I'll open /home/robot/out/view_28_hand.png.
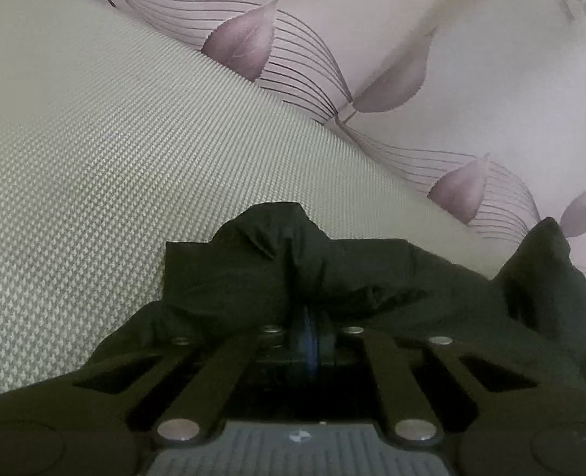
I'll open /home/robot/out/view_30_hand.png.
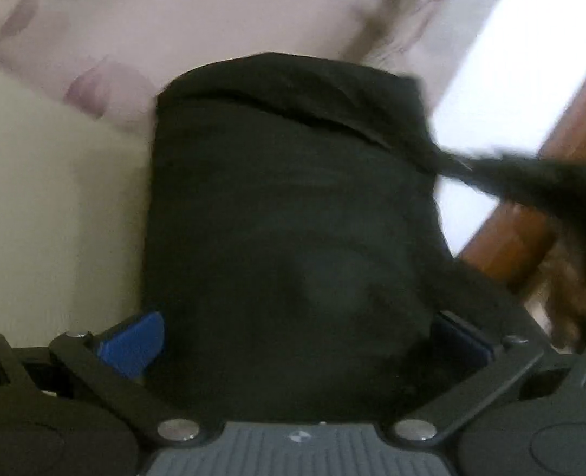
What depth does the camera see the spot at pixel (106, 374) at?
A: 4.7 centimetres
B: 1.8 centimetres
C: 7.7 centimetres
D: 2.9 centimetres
C
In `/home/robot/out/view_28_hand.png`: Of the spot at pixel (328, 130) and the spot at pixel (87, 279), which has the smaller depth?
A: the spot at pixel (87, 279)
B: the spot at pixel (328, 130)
A
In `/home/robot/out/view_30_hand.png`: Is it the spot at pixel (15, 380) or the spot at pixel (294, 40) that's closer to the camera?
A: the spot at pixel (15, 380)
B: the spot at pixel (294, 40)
A
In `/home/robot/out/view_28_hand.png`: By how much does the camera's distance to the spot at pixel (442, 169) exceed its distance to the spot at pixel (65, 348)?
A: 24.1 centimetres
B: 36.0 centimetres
A
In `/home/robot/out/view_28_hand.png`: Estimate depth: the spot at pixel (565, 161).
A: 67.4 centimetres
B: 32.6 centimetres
B
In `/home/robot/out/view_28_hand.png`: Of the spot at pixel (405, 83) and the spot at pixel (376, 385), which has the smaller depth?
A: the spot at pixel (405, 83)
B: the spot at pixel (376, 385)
B
